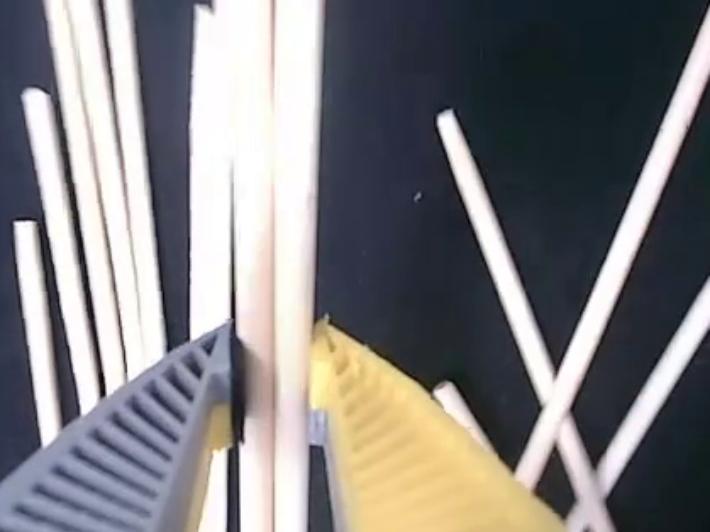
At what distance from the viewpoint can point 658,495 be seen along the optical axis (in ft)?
0.756

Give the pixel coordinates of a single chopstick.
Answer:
(295,34)

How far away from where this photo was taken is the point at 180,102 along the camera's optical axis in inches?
7.89

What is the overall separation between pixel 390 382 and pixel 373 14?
0.368 ft

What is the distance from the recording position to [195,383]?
0.115 metres

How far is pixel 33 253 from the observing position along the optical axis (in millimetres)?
208

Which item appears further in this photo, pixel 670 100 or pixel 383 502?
pixel 670 100

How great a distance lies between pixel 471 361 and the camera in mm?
220

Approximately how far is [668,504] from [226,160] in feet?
0.518

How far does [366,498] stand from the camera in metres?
0.096

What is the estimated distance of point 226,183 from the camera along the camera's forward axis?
20.5 centimetres

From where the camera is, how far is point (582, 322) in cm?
21.8

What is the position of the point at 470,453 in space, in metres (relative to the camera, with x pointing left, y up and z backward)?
(-0.015, -0.025, -0.104)

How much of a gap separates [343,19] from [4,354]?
13.4 centimetres

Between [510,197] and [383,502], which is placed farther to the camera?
[510,197]

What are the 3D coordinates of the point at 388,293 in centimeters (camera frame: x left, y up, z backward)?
(-0.9, -0.8, -21.5)

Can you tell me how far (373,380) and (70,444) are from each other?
0.046 meters
